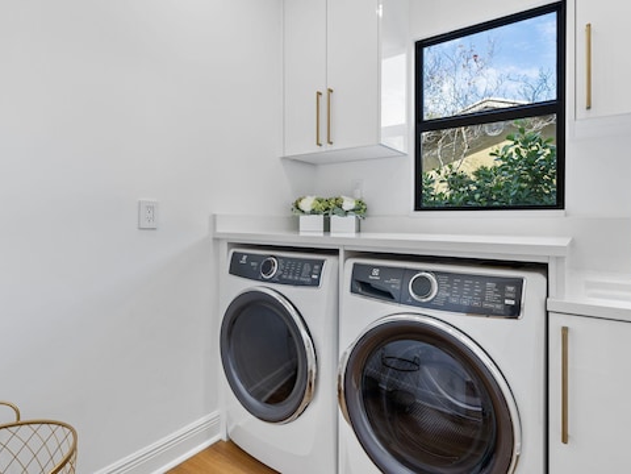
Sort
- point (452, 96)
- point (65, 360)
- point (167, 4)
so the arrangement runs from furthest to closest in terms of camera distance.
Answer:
point (452, 96) > point (167, 4) > point (65, 360)

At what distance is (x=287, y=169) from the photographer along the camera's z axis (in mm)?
2274

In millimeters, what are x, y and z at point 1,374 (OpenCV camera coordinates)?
(-1000, 441, 1287)

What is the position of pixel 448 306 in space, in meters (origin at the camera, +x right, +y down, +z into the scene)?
(0.40, 0.21, 1.09)

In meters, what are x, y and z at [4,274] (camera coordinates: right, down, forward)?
(-0.99, 0.12, 1.28)

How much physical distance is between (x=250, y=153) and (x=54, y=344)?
3.93ft

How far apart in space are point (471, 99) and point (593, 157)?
2.26ft

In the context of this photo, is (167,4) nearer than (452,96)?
Yes

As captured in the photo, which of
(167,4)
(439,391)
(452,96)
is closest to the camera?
(439,391)

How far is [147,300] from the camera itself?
1653mm

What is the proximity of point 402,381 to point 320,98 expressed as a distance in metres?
1.48

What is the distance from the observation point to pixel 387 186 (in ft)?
7.07

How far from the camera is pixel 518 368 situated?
98 centimetres

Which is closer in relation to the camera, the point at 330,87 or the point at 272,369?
the point at 272,369

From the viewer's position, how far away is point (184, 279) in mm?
1788

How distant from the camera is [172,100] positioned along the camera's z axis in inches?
67.5

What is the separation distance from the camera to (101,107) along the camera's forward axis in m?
1.50

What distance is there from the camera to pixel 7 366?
4.25 feet

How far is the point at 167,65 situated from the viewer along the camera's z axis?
5.58 feet

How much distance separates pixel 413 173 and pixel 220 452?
1718 millimetres

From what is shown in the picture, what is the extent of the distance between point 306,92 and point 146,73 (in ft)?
2.65

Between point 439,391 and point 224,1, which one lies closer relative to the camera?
point 439,391

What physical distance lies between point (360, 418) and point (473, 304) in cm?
58
